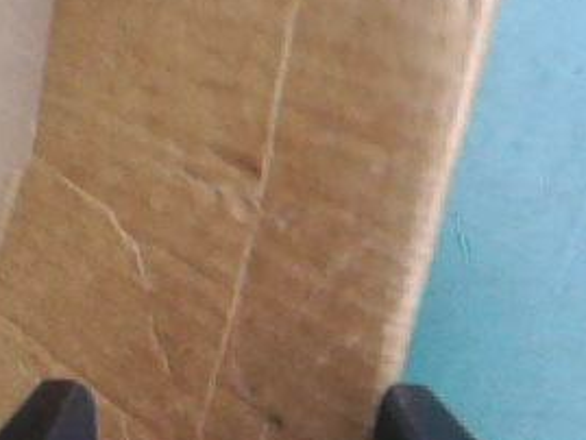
The additional distance from the camera to the spot at pixel 203,336, beyond the spot at pixel 399,20, is 0.8 in.
The additional distance from the camera to the spot at pixel 7,190, beyond the spot at pixel 395,112, is 4.1 in.
The spot at pixel 303,417 sits 5.1 in from the camera.
In this image, the depth of the spot at pixel 388,79 is roughly 4.9 in.
